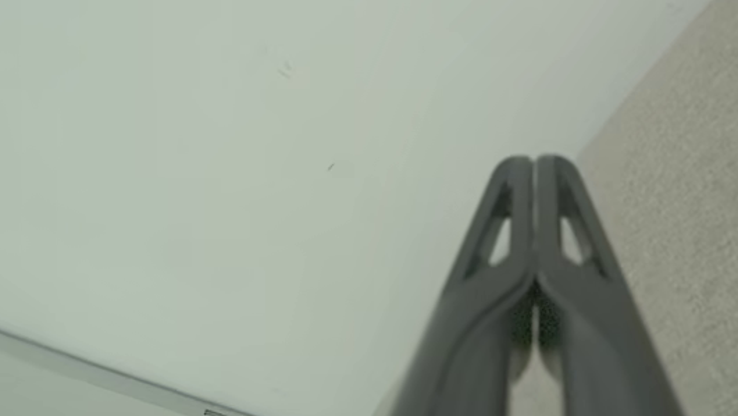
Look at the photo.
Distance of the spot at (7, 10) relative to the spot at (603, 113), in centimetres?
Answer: 67.0 cm
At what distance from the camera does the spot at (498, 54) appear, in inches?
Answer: 27.2 in
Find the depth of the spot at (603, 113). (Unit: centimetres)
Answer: 70.2 cm
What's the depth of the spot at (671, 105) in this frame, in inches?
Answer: 14.9 in
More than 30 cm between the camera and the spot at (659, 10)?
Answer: Yes
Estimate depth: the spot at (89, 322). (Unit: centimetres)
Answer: 121.5 cm
